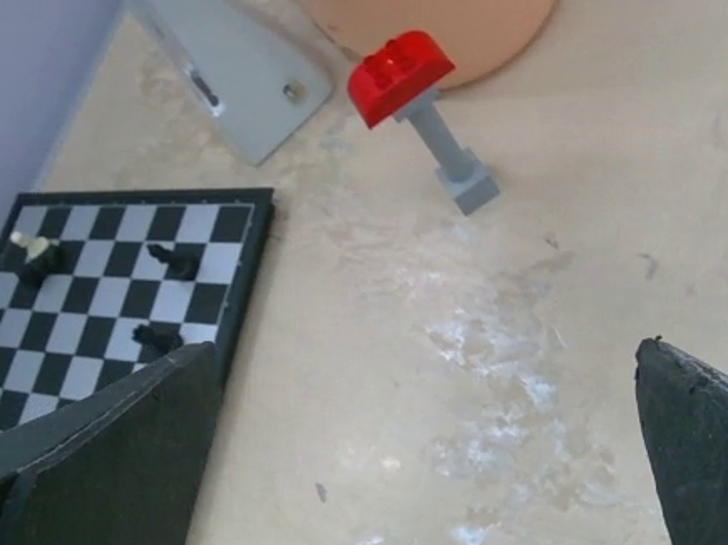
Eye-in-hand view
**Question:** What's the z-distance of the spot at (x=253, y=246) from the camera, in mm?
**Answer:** Approximately 598 mm.

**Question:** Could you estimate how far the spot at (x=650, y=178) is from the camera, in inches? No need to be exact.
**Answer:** Approximately 19 in.

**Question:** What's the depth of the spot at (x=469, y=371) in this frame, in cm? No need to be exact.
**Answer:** Approximately 49 cm.

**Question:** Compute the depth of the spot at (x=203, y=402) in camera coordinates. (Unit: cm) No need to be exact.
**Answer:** Approximately 14 cm.

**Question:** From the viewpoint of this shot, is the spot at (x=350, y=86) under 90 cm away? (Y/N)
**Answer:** Y.

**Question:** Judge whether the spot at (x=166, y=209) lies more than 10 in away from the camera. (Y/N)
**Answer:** Y.

